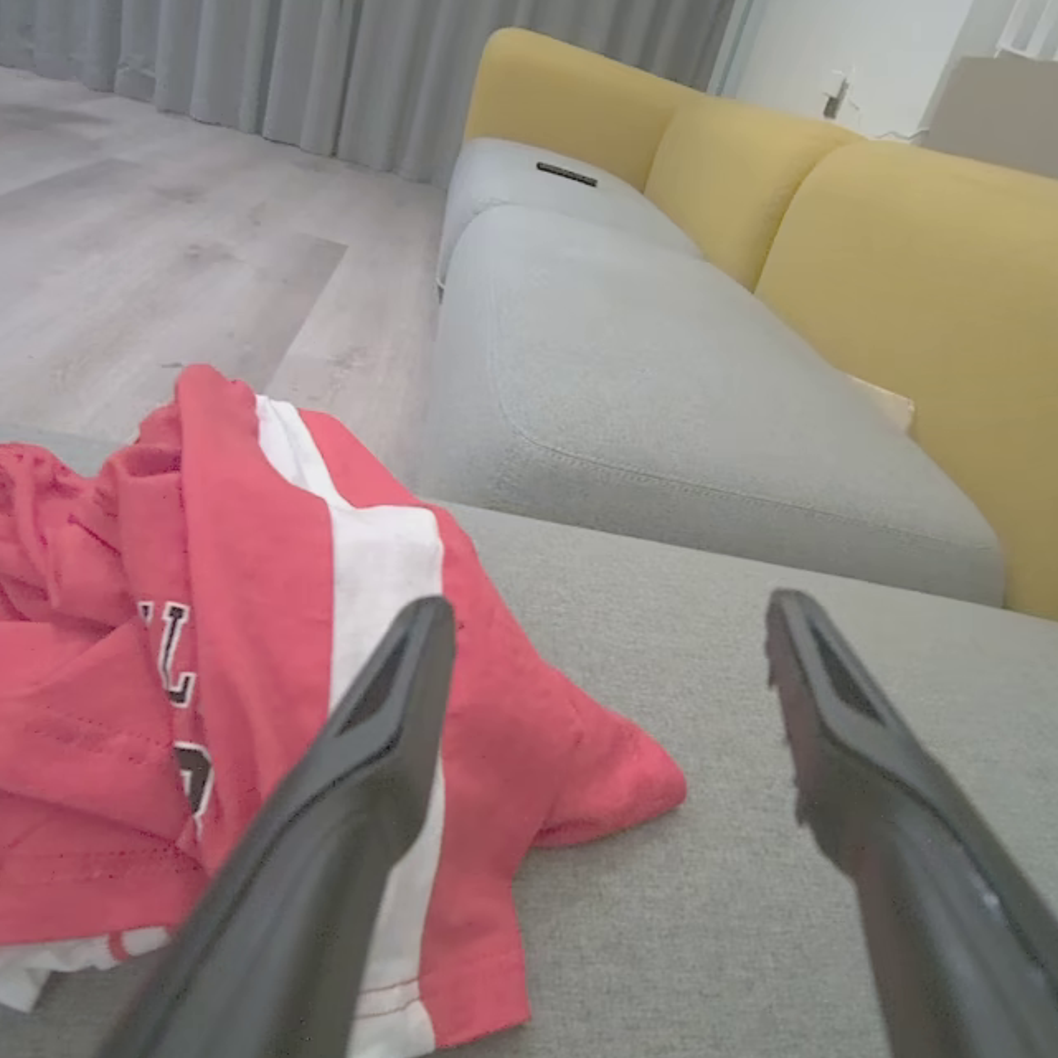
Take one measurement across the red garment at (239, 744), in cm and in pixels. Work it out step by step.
Real span ≈ 14.6 cm
Opposite edges: (23, 942), (467, 537)
Span in the image = √((467 - 23)² + (942 - 537)²) = 601 px
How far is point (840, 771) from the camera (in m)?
0.079
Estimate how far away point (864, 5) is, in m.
2.156
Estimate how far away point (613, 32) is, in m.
3.308
